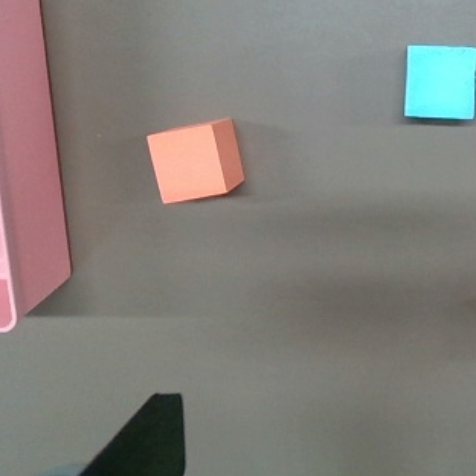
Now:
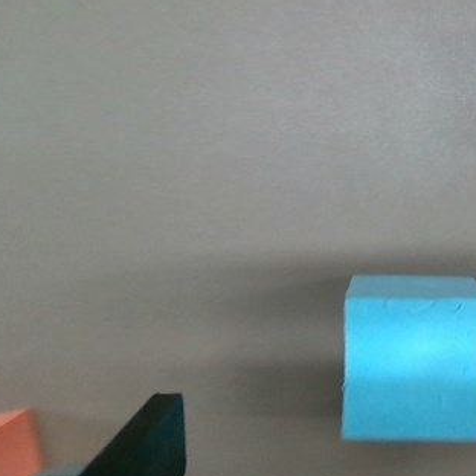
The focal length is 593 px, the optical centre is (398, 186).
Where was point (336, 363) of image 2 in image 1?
[397, 97]
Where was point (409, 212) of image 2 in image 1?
[439, 13]
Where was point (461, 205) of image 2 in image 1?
[468, 9]
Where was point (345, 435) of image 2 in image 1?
[407, 113]
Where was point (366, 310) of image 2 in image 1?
[418, 51]
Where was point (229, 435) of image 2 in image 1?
[339, 135]
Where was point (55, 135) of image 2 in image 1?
out of view
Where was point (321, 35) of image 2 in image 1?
out of view
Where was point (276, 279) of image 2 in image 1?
[365, 49]
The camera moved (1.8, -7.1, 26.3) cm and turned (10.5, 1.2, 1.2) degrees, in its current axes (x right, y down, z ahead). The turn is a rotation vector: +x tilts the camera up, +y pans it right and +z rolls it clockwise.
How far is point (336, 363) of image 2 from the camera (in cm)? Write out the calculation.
Match in image 1: (397, 97)
Lens distortion: small
With the camera's turn undone = (397, 97) rotated by (-10.5, -1.2, -1.2) degrees = (384, 206)
Disparity in y = 206 - 363 = -157 px
Pixels from centre = 206 - 186 = 20 px
Depth = (focal length · move down - pixels from centre · move ahead) / disparity = (593 · (-7.1) - 20 · 26.3) / (-157) = (-4210.3 - 526) / (-157) = -4736.3 / (-157) = 30.2 cm
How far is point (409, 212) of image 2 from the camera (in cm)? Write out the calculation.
Match in image 1: (439, 13)
Lens distortion: small
With the camera's turn undone = (439, 13) rotated by (-10.5, -1.2, -1.2) degrees = (423, 126)
Disparity in y = 126 - 212 = -86 px
Pixels from centre = 126 - 186 = -60 px
Depth = (focal length · move down - pixels from centre · move ahead) / disparity = (593 · (-7.1) - (-60) · 26.3) / (-86) = (-4210.3 - (-1578)) / (-86) = -2632.3 / (-86) = 30.6 cm
